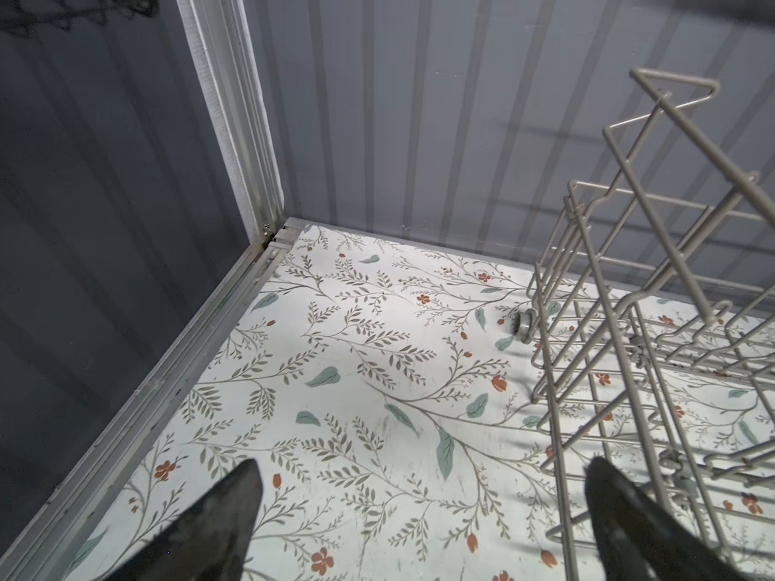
**Question:** If the hand keeps moving straight where it points, how far until the fingertips are level with the dish rack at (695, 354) (cm)?
**Answer:** 24.6 centimetres from the fingertips.

**Question:** Left of the end effector or right of it, where's the dish rack?
**Answer:** Right.

